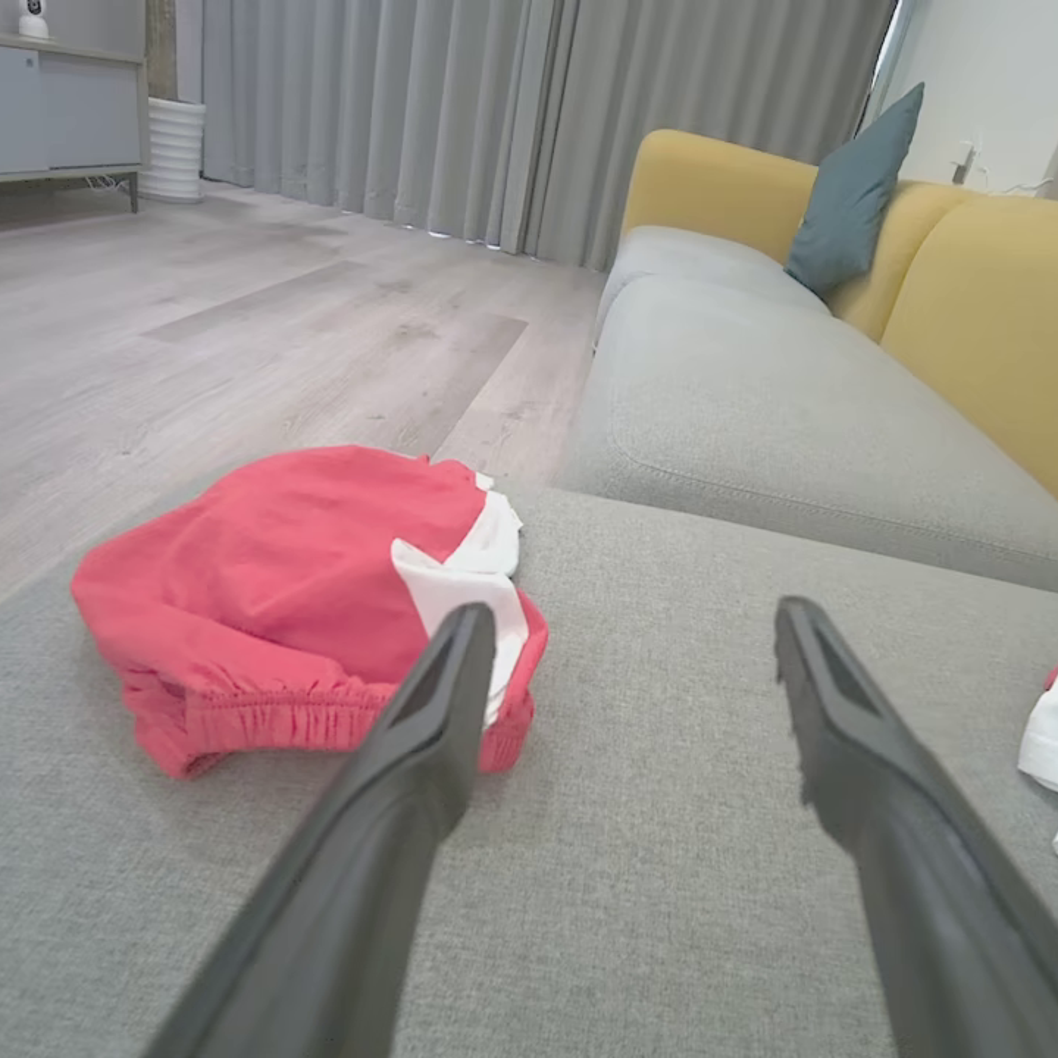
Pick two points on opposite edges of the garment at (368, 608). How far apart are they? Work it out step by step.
Physical size ≈ 15.7 cm
Opposite edges: (83, 616), (531, 605)
Size in pixels = sqrt((531 - 83)^2 + (616 - 605)^2) = 448 px
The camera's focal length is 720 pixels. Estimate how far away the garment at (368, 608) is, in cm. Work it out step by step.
Depth = focal length * physical size / size in pixels = 720 * 15.7 / 448 = 25.2 cm
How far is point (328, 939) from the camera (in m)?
0.059
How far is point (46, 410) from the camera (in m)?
1.166
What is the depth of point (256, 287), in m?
2.029
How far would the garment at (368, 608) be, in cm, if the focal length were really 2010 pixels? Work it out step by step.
Depth = focal length * physical size / size in pixels = 2010 * 15.7 / 448 = 70.4 cm
